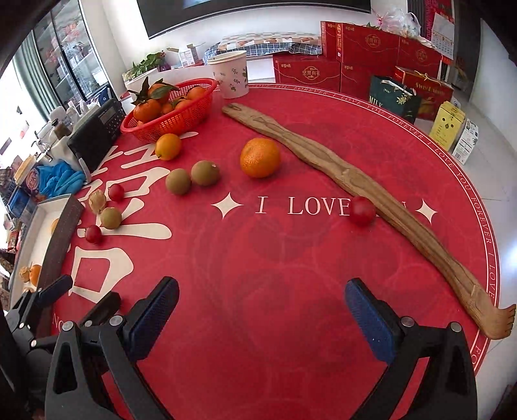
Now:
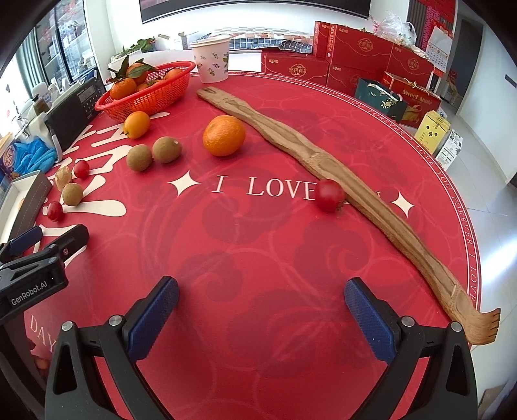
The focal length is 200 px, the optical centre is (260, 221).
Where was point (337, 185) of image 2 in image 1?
[369, 201]
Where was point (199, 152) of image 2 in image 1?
[236, 174]
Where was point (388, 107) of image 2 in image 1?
[404, 103]
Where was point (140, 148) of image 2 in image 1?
[179, 173]
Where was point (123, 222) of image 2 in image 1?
[171, 245]
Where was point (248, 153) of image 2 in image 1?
[284, 173]
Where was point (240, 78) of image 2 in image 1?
[261, 91]
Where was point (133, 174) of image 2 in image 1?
[173, 198]
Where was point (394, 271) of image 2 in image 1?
[420, 276]
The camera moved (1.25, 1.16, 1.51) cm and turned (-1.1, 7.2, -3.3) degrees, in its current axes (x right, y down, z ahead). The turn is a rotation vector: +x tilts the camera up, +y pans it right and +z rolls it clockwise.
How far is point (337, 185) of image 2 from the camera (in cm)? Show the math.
Same point in image 1: (369, 201)
Lens distortion: too large to triangulate
Estimated depth ≈ 12.7 cm
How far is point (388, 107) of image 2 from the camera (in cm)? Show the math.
Same point in image 1: (404, 103)
Lens distortion: too large to triangulate
Estimated depth ≈ 74.0 cm
